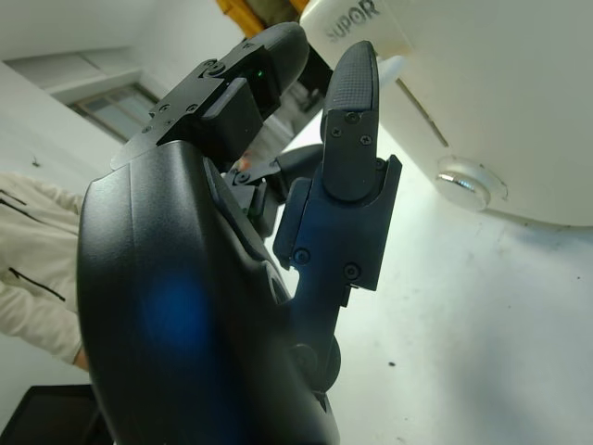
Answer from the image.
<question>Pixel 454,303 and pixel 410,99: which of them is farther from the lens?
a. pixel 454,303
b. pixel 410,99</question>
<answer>a.</answer>
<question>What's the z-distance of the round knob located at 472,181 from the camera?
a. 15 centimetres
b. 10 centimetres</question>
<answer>a.</answer>
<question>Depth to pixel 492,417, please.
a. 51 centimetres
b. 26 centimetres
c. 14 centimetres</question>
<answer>c.</answer>
